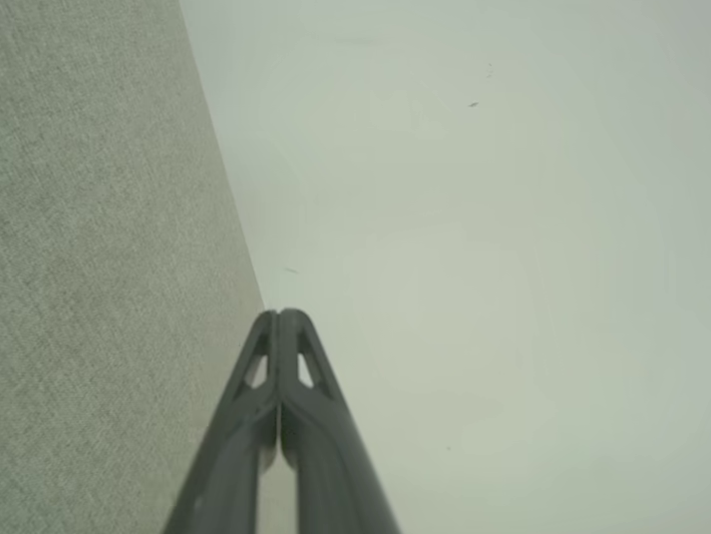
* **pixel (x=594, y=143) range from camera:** 20in
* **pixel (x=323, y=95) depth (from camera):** 19in
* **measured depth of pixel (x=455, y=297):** 22in
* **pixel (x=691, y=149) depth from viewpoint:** 20in
